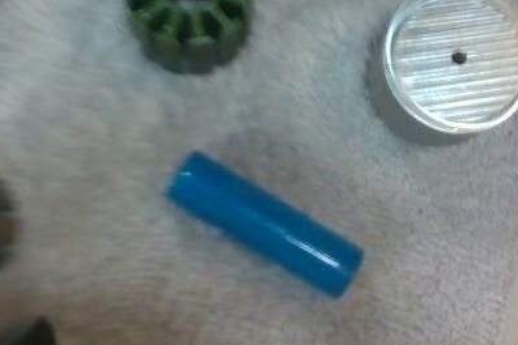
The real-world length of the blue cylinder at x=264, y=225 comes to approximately 61 millimetres.
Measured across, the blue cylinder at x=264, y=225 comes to 17 millimetres.
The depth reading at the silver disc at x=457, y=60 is 243 millimetres.
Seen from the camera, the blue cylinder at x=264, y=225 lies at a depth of 235 millimetres.
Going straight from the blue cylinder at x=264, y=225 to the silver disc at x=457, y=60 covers 77 millimetres.
